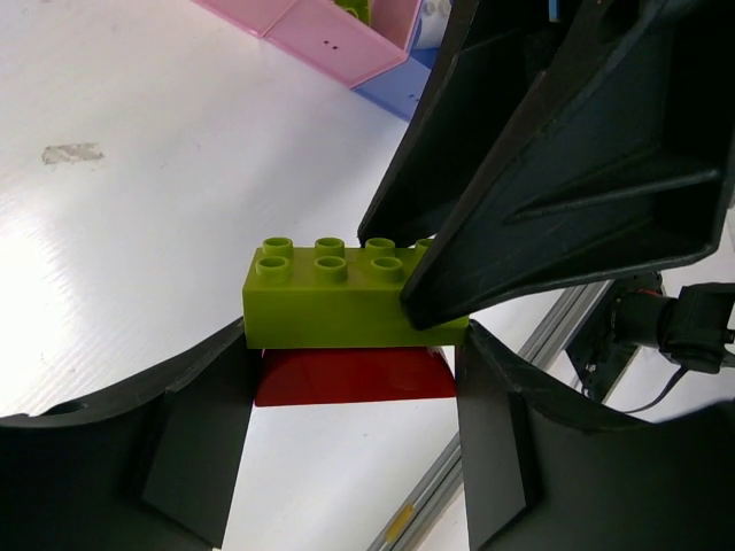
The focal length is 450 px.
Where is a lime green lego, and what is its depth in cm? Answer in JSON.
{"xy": [325, 295], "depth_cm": 12.2}
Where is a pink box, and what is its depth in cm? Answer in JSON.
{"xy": [315, 31], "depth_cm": 28.1}
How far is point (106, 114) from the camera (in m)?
0.27
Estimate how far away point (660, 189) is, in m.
0.11
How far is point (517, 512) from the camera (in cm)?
7.5
